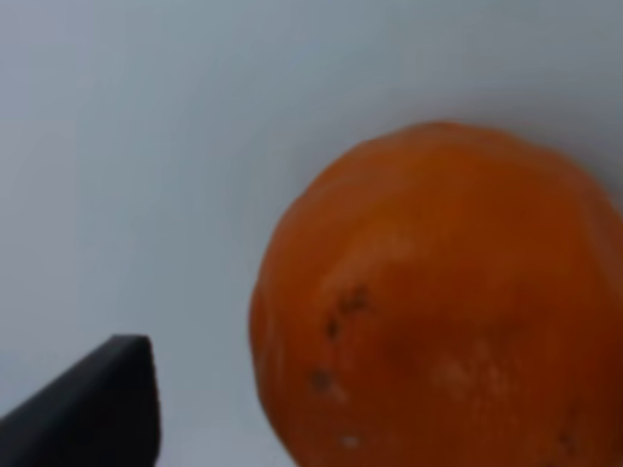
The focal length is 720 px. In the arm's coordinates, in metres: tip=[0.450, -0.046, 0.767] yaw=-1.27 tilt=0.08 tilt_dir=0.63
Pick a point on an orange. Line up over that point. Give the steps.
Orange: pixel (457, 300)
Going straight down, the gripper lands at: (410, 369)
Gap right in the picture ≈ 0.007 m
Gap up in the picture ≈ 0.019 m
Picture right, in the arm's axes = (cos(yaw), sin(yaw)) = (cos(-1.27), sin(-1.27)) = (0.296, -0.955)
Picture up, in the arm's axes = (-sin(yaw), cos(yaw)) = (0.955, 0.296)
Move = gap right × picture right + gap up × picture up = 0.007 × (0.296, -0.955) + 0.019 × (0.955, 0.296) = (0.020, -0.001) m
New position = tip + move = (0.450, -0.046) + (0.020, -0.001) = (0.470, -0.047) m
Distance to move = √(0.020² + (-0.001)²) = 0.02002 m
Lined up already (within 0.02 m)? 0.02002 ≥ 0.02, so no
